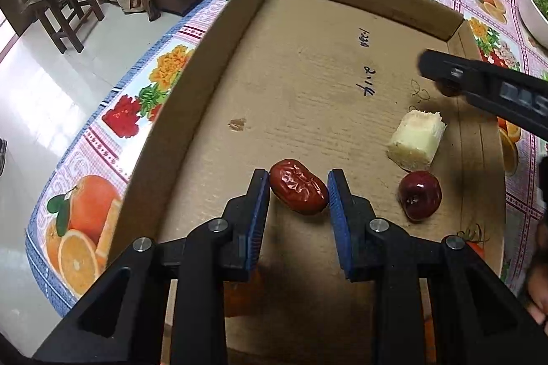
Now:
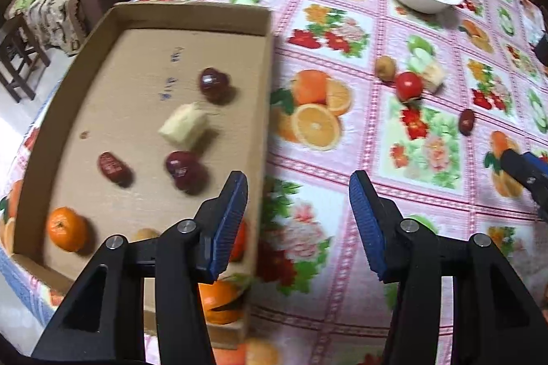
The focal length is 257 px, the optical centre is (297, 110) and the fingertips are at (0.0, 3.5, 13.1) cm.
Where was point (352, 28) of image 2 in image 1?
[507, 52]
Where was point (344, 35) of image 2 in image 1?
[504, 59]
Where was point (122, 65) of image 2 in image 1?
[282, 34]
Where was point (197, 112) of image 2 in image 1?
[441, 126]
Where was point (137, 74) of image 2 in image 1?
[313, 52]
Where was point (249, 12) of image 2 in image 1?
[441, 10]
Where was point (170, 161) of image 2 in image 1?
[415, 185]
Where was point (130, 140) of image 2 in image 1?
[319, 144]
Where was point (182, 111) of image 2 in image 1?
[422, 121]
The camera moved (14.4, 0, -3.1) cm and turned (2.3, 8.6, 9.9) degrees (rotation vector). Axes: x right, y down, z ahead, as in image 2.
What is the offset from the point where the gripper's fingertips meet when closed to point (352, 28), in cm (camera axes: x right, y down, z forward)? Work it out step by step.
In image 1: (507, 52)
Lens distortion: too large to triangulate
Estimated depth ~ 31.3 cm
Right of the camera ~ 7.0 cm
Down from the camera ~ -10.6 cm
Offset = (right, down, depth) - fingertips = (7.0, -10.6, 31.3) - (0.0, 3.5, 13.1) = (7.0, -14.1, 18.2) cm
If I closed now, would that point be between the fingertips? no
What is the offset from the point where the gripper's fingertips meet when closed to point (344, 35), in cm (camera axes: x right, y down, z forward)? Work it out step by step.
In image 1: (504, 59)
Lens distortion: too large to triangulate
Estimated depth ~ 30.4 cm
Right of the camera ~ 5.8 cm
Down from the camera ~ -9.3 cm
Offset = (right, down, depth) - fingertips = (5.8, -9.3, 30.4) - (0.0, 3.5, 13.1) = (5.8, -12.8, 17.3) cm
If I closed now, would that point be between the fingertips? no
